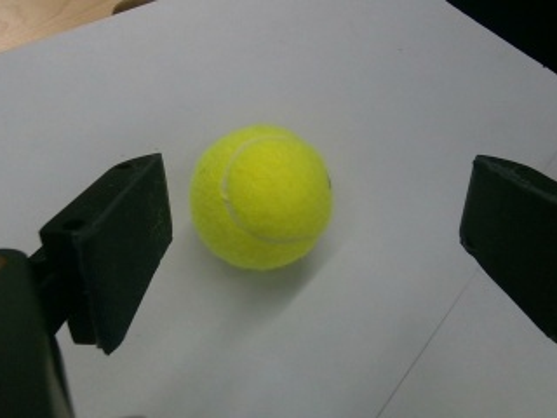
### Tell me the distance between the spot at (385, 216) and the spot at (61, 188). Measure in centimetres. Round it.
My estimate is 18 cm.

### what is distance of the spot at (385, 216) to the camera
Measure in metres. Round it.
Looks like 0.23 m.

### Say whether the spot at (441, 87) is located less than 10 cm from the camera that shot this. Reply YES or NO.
NO.

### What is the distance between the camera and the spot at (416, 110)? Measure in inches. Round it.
About 11 in.

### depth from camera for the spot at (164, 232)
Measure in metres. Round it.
I'd estimate 0.10 m.

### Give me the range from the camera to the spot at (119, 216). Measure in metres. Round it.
0.08 m, roughly.

